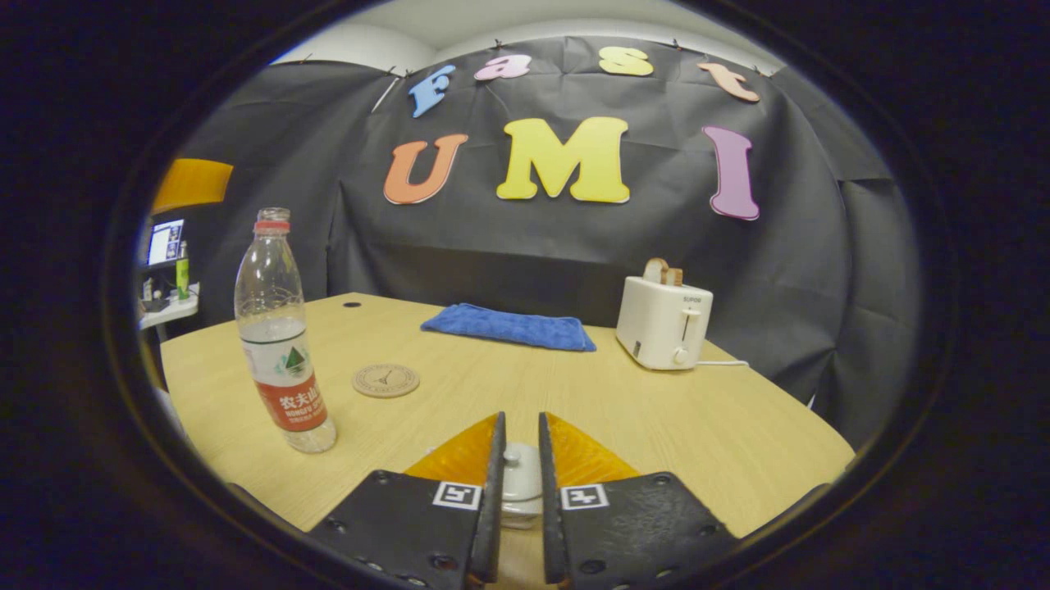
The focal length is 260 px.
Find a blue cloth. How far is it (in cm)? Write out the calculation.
Pixel: (468, 320)
Endpoints: (434, 316), (587, 336)
Size in the image = √((587 − 434)² + (336 − 316)²) = 154 px
Physical size ≈ 34.7 cm
Distance from the camera = focal length × physical size ÷ size in the image = 260 × 34.7 ÷ 154 = 58.6 cm
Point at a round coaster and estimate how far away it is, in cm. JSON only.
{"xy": [381, 379], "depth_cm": 29.1}
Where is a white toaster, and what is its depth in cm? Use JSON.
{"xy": [665, 310], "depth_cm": 38.9}
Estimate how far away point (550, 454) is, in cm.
9.6
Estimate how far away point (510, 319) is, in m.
0.597
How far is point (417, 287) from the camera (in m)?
0.771
